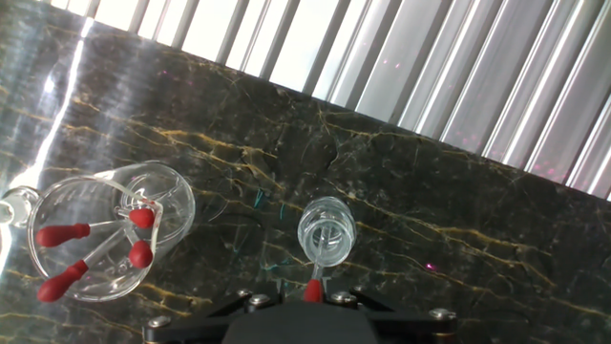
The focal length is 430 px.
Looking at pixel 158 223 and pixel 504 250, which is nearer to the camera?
pixel 158 223

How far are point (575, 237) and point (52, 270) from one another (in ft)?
1.539

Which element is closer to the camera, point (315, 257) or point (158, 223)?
point (158, 223)

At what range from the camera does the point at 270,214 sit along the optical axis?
1.263ft

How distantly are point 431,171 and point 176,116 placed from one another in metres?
0.229

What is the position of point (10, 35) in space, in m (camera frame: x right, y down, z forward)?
(-0.257, -0.114, 0.373)

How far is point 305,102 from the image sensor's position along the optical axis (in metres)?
0.373

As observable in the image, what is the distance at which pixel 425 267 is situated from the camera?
0.385m

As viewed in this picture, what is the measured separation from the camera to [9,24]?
1.222ft

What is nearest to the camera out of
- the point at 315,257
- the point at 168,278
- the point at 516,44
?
the point at 315,257

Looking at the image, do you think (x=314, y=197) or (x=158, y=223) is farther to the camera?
(x=314, y=197)

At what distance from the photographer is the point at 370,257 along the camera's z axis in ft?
1.267

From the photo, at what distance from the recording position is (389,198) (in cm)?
38.0

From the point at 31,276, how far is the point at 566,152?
1.612 feet

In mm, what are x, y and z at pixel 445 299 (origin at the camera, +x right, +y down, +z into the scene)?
(123, 118, 388)

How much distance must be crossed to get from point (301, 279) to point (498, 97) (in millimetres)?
234

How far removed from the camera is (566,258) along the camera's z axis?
1.249 ft

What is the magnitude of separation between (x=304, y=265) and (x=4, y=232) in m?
0.275

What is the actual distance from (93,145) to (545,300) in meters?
0.423

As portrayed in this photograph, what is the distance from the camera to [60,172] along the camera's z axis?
0.386m

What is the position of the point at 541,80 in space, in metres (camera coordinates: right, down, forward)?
(0.199, -0.074, 0.369)

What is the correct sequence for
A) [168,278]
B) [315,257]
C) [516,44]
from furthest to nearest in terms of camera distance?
[168,278]
[516,44]
[315,257]

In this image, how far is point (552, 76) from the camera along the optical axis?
0.368 m
